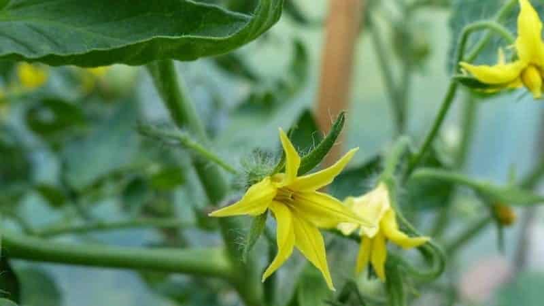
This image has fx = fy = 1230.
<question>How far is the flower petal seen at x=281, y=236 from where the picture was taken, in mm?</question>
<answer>184</answer>
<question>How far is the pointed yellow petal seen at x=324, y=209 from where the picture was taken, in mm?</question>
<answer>189</answer>
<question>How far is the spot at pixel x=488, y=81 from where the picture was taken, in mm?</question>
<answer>200</answer>
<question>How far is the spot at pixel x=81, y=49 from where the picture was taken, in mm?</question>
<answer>193</answer>
